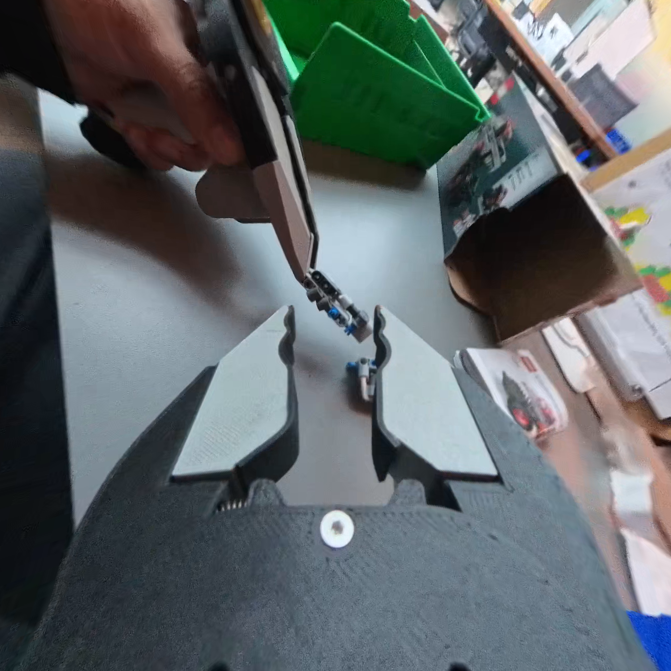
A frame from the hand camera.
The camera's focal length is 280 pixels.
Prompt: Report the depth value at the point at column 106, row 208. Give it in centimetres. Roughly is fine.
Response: Roughly 18 centimeters from the viewpoint.

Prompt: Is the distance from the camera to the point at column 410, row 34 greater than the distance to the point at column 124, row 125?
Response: yep

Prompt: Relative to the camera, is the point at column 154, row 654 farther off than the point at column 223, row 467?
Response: nope

